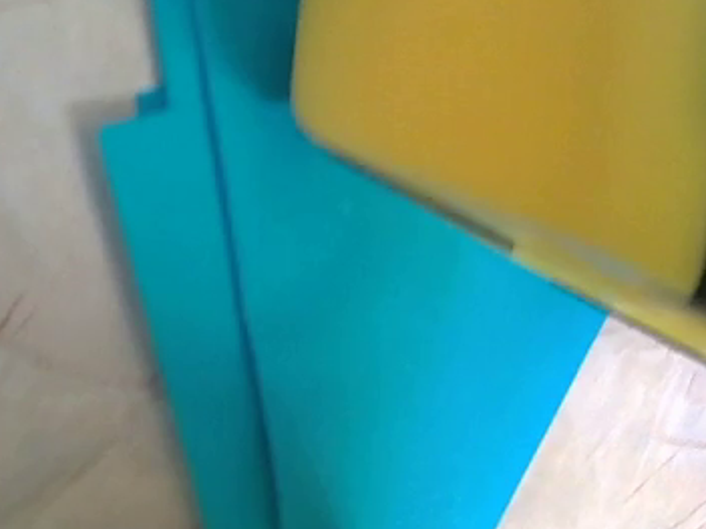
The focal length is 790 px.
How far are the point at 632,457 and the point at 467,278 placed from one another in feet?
0.165

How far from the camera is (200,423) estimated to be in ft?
0.248

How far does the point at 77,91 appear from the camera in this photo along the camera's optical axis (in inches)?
2.59

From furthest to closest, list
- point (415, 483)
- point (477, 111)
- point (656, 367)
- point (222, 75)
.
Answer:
1. point (656, 367)
2. point (415, 483)
3. point (222, 75)
4. point (477, 111)

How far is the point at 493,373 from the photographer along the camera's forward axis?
0.322 ft

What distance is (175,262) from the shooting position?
0.072 m

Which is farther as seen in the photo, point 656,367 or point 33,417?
point 656,367

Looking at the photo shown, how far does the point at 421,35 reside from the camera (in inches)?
2.16

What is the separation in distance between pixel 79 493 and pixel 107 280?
0.78 inches

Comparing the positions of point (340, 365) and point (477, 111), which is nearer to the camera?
point (477, 111)

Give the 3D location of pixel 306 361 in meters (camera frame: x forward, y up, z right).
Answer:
(0.082, -0.010, -0.005)

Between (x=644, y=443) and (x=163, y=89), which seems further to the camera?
(x=644, y=443)

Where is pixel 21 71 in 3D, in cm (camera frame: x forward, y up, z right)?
(6.3, 1.5, -2.6)

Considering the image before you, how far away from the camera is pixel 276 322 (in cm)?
7.9

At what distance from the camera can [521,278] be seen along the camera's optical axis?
98 mm

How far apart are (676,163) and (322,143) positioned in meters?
0.030

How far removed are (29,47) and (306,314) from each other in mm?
35

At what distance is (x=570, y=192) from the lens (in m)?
0.044

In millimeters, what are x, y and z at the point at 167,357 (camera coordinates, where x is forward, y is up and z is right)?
(73, -9, -17)

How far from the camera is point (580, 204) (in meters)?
0.044

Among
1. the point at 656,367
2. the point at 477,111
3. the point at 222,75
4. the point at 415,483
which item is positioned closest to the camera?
the point at 477,111

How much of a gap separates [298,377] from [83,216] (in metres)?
0.027
